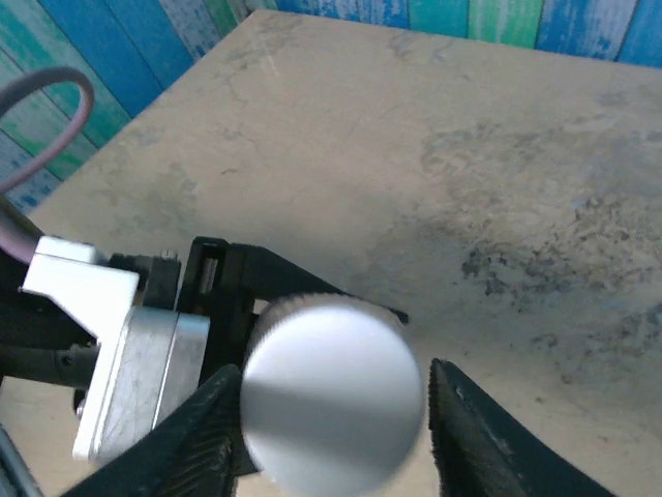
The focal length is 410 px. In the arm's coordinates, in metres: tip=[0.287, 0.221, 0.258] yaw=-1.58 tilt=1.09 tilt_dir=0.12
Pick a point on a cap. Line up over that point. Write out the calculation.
Cap: at (331, 405)
Spot straight below the gripper: (337, 384)
Offset right in the picture ≈ 0.001 m
Offset up in the picture ≈ -0.007 m
Picture right, in the arm's axes = (cos(yaw), sin(yaw)) = (cos(-1.58), sin(-1.58)) = (-0.009, -1.000)
Picture up, in the arm's axes = (-sin(yaw), cos(yaw)) = (1.000, -0.009)
Move = offset right * picture right + offset up * picture up = 0.001 * (-0.009, -1.000) + (-0.007) * (1.000, -0.009) = (-0.007, -0.001) m
Target = tip + move = (0.287, 0.221) + (-0.007, -0.001) = (0.280, 0.220) m
Length of the move = sqrt((-0.007)^2 + (-0.001)^2) = 0.007 m
Lined up before the move (within 0.02 m)? 0.007 < 0.02, so yes
